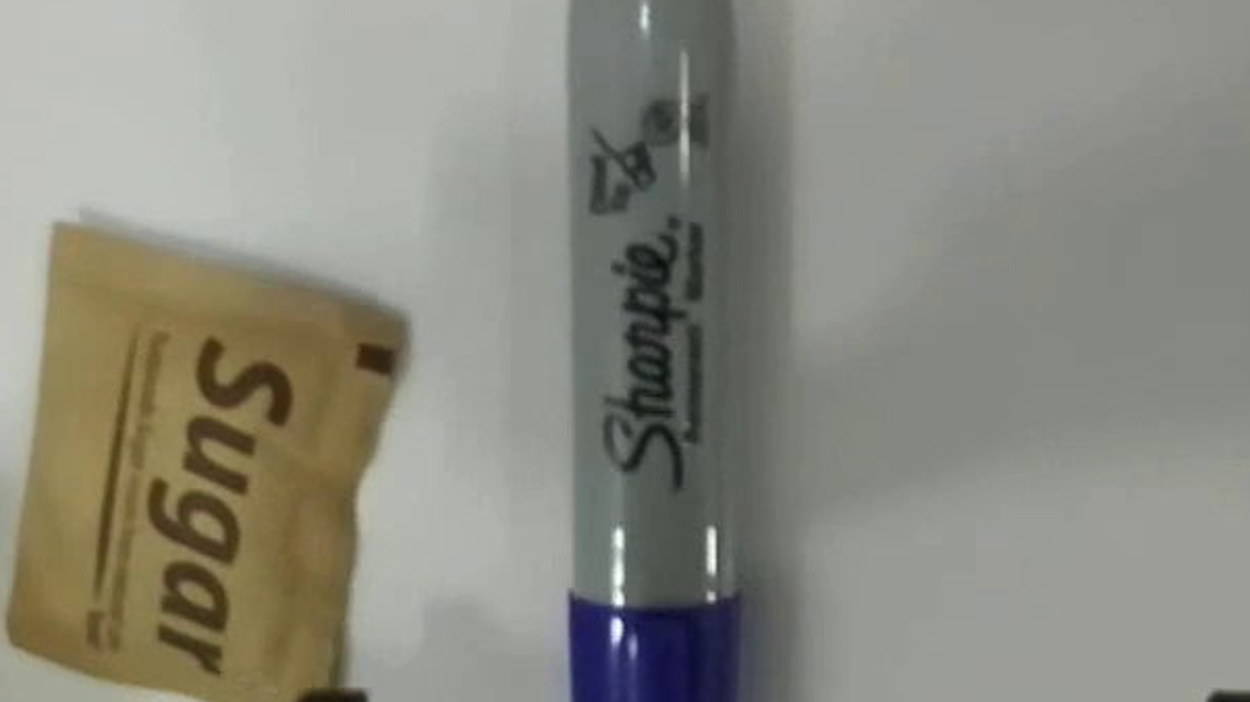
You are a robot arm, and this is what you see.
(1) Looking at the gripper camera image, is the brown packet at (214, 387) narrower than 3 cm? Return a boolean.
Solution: False
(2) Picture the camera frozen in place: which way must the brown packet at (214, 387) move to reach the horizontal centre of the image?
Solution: Right
